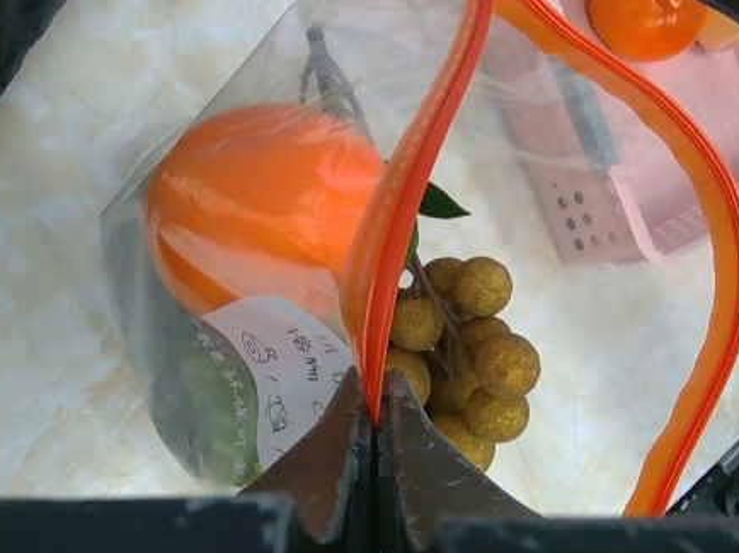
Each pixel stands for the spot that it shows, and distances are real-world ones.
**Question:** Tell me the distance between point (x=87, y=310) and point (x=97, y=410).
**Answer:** Looks like 5.0 centimetres.

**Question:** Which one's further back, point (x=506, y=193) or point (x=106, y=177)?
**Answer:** Point (x=506, y=193) is further.

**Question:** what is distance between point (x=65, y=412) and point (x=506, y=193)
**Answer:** Looks like 29.5 centimetres.

